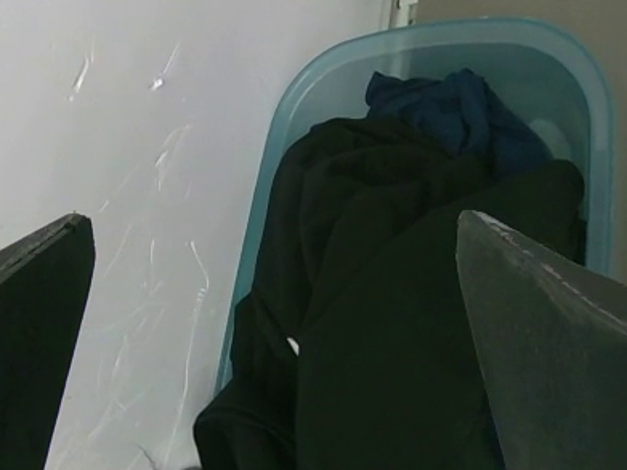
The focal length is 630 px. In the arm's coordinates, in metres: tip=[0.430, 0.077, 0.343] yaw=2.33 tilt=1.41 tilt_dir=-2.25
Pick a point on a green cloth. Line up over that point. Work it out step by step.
Green cloth: pixel (361, 433)
Where the gripper would land: (614, 379)
Offset right in the image ≈ -0.114 m
Offset up in the image ≈ -0.030 m
Image right, in the arm's axes = (cos(yaw), sin(yaw)) = (cos(2.33), sin(2.33)) = (-0.688, 0.725)
Image up, in the arm's axes = (-sin(yaw), cos(yaw)) = (-0.725, -0.688)
Move = offset right × image right + offset up × image up = -0.114 × (-0.688, 0.725) + (-0.030) × (-0.725, -0.688) = (0.100, -0.062) m
Goal = tip + move = (0.430, 0.077) + (0.100, -0.062) = (0.530, 0.015) m
Distance to move = √(0.100² + (-0.062)²) = 0.118 m
Lined up to begin with (within 0.02 m)? 0.118 ≥ 0.02, so no
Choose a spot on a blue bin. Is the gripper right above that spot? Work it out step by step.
Blue bin: pixel (536, 66)
Where the gripper would land: (614, 379)
Offset right in the image ≈ 0.012 m (measured parallel to the ground, though from here the point appears left of the landing spot)
Offset up in the image ≈ 0.180 m
Image right, in the arm's axes = (cos(yaw), sin(yaw)) = (cos(2.33), sin(2.33)) = (-0.688, 0.725)
Image up, in the arm's axes = (-sin(yaw), cos(yaw)) = (-0.725, -0.688)
Move = offset right × image right + offset up × image up = 0.012 × (-0.688, 0.725) + 0.180 × (-0.725, -0.688) = (-0.139, -0.115) m
Goal = tip + move = (0.430, 0.077) + (-0.139, -0.115) = (0.291, -0.038) m
Distance to move = √((-0.139)² + (-0.115)²) = 0.180 m
Lined up (within 0.02 m)? 0.180 ≥ 0.02, so no
